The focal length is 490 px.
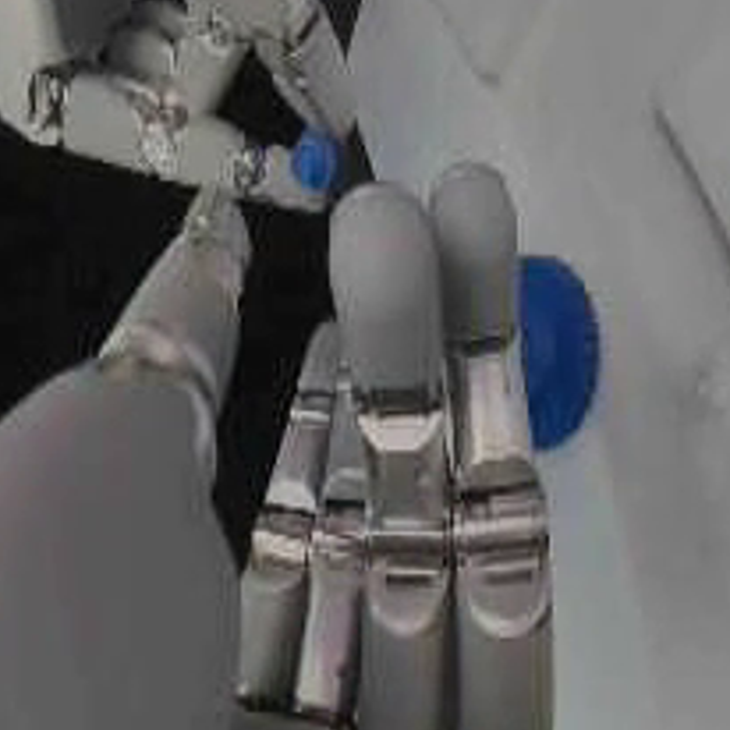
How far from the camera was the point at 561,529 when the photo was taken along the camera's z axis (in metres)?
0.19

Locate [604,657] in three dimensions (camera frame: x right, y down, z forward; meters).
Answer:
(0.099, 0.084, 0.168)

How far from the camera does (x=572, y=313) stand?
173 millimetres

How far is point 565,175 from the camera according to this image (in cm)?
18.0

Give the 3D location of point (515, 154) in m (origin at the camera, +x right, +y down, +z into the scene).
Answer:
(0.068, -0.072, 0.204)

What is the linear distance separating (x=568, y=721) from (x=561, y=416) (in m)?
0.10

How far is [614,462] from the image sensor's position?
0.550 feet

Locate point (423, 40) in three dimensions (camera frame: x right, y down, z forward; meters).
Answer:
(0.040, -0.141, 0.252)

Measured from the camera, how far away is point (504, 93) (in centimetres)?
20.4

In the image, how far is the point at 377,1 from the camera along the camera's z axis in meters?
0.29

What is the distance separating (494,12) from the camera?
0.19 meters

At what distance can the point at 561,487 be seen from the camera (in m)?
0.19

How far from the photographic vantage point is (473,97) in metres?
0.22
